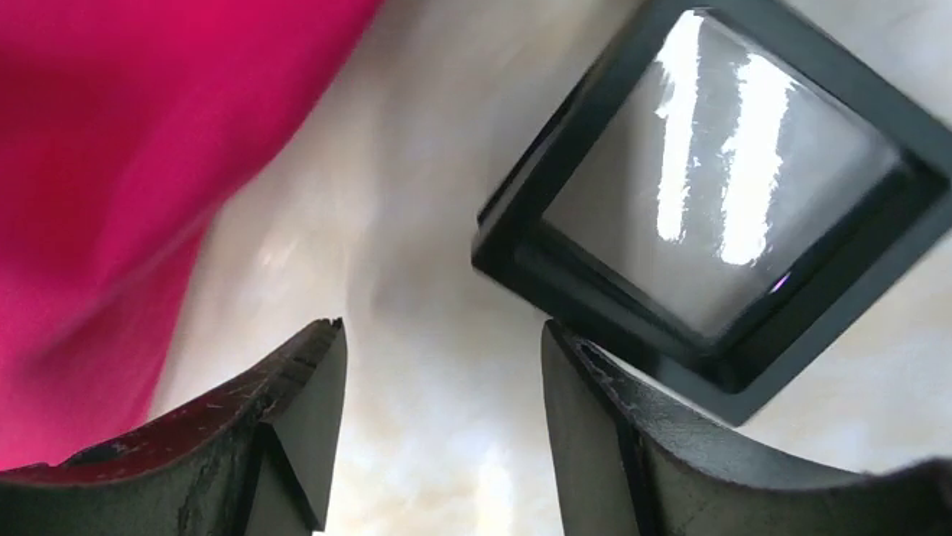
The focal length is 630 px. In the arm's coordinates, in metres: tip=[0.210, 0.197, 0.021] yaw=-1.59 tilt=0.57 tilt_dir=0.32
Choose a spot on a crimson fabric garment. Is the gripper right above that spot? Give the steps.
Crimson fabric garment: at (100, 39)
Spot straight below the gripper: (447, 314)
Gap right in the picture: about -0.077 m
Gap up in the picture: about 0.066 m
Picture right, in the arm's axes = (cos(yaw), sin(yaw)) = (cos(-1.59), sin(-1.59)) = (-0.019, -1.000)
Picture up, in the arm's axes = (-sin(yaw), cos(yaw)) = (1.000, -0.019)
Move = gap right * picture right + gap up * picture up = -0.077 * (-0.019, -1.000) + 0.066 * (1.000, -0.019) = (0.067, 0.076) m
New position = tip + move = (0.210, 0.197) + (0.067, 0.076) = (0.277, 0.273) m
Distance to move = sqrt(0.067^2 + 0.076^2) = 0.101 m
Lined up (within 0.02 m)? 0.101 >= 0.02, so no
